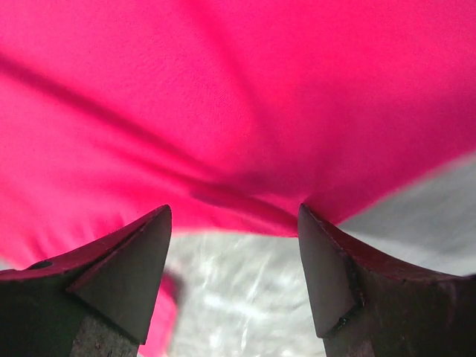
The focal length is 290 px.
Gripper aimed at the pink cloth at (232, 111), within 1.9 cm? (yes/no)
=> no
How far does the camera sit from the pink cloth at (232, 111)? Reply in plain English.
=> About 13.7 cm.
